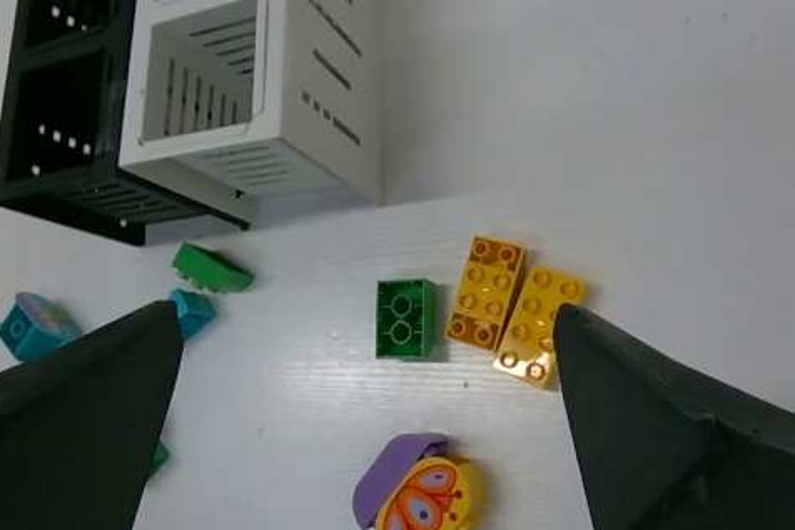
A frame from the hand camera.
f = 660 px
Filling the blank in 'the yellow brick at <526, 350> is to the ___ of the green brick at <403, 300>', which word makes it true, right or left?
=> Right
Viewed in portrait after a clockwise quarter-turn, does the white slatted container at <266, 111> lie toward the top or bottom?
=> Top
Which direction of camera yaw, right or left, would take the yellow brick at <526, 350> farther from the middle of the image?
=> Left
